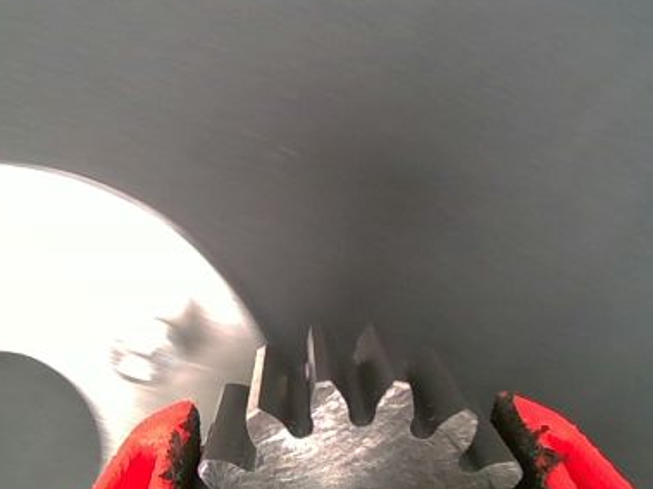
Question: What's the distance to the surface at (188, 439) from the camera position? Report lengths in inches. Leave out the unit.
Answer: 3.2

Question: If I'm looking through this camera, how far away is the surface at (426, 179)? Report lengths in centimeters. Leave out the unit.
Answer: 15.7

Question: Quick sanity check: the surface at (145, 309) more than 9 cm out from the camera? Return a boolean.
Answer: True

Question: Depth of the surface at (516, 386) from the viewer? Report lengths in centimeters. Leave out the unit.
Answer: 16.7

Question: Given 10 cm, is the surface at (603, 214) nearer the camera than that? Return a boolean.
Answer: False

